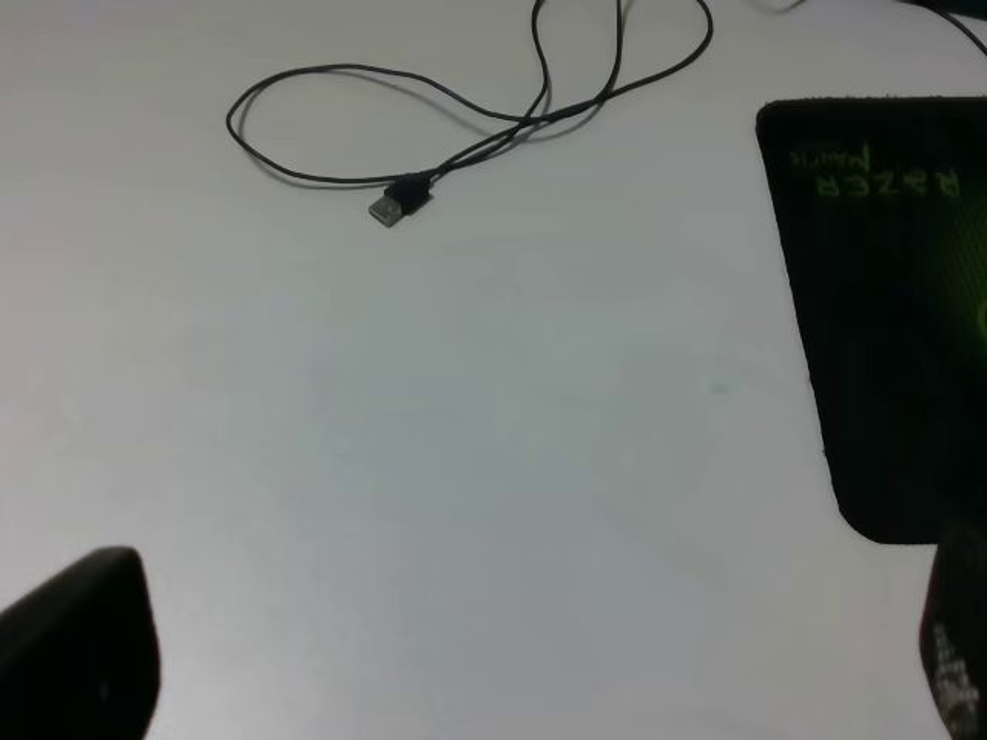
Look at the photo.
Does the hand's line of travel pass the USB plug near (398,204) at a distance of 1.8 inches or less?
No

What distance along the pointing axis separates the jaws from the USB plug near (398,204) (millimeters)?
351 millimeters

